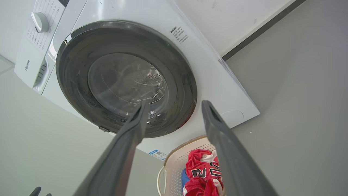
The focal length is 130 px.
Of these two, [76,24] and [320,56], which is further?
[320,56]

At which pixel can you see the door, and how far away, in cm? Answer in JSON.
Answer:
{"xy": [179, 79], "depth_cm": 42.1}

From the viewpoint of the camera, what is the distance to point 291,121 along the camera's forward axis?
482 millimetres

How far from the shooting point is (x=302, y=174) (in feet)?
1.235

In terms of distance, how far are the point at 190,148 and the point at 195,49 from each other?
17.04 inches

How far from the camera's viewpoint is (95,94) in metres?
0.536

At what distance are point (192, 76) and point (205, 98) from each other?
13.2 cm

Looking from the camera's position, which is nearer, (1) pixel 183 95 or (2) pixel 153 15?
(2) pixel 153 15

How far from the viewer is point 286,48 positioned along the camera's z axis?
68.4 cm

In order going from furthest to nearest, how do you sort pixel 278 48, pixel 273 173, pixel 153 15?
pixel 278 48 > pixel 273 173 > pixel 153 15

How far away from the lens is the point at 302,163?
391mm

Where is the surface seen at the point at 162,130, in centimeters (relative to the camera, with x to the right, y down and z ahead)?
(-4.5, 14.6, 58.1)

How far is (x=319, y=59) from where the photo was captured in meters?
0.529

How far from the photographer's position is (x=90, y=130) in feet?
4.119

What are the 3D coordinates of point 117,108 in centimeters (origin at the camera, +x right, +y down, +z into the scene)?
(-24.7, 5.2, 59.8)

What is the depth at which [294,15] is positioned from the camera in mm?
773

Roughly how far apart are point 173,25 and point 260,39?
810 mm

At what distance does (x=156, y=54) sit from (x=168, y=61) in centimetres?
3.9
